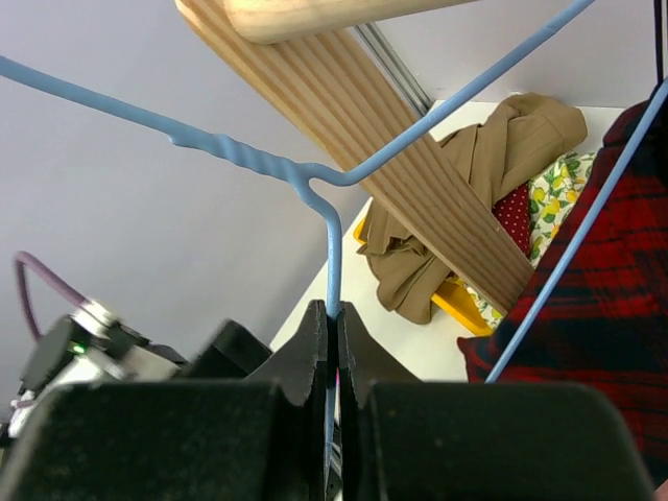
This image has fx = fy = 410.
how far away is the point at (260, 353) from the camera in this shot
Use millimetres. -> 276
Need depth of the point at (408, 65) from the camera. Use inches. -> 35.7
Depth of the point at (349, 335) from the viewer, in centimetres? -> 10.6
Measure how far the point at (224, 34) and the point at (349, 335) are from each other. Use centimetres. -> 12.4
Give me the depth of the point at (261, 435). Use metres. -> 0.033
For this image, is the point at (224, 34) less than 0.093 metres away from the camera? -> No
